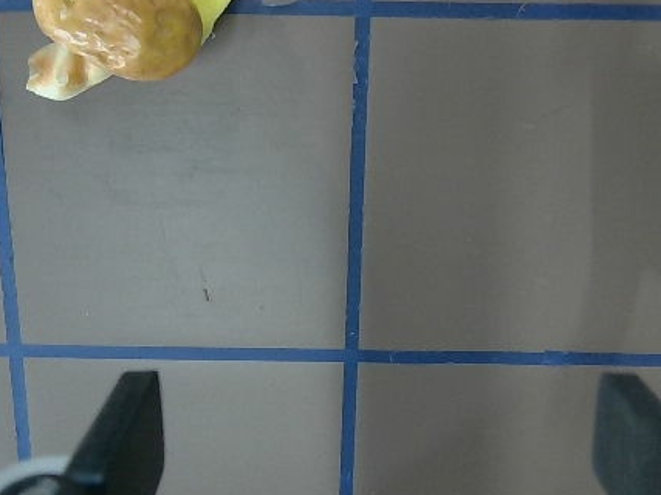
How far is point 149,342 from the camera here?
489 mm

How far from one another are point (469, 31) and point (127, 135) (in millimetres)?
228

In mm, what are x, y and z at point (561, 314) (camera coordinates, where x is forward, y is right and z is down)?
(488, 156, 46)

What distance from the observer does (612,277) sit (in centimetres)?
48.4

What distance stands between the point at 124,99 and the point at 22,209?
101 millimetres

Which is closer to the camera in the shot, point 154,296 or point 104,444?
point 104,444

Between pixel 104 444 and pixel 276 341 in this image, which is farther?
pixel 276 341

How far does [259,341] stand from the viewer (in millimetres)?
490

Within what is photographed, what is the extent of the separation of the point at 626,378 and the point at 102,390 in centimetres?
42.2

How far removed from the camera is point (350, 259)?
1.573 ft

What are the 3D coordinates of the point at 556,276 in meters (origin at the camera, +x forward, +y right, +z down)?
(0.484, 0.152, 0.019)

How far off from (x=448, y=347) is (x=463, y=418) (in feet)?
0.172

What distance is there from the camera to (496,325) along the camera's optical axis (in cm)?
49.0

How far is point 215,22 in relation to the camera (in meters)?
0.424

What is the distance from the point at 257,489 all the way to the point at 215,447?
42mm

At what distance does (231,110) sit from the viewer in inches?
17.96

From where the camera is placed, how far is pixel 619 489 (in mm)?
129

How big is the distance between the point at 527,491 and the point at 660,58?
0.306 meters

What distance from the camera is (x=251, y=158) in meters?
0.464

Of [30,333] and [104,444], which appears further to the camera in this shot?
[30,333]

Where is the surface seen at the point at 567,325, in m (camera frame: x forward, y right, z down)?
(0.490, 0.161, 0.053)
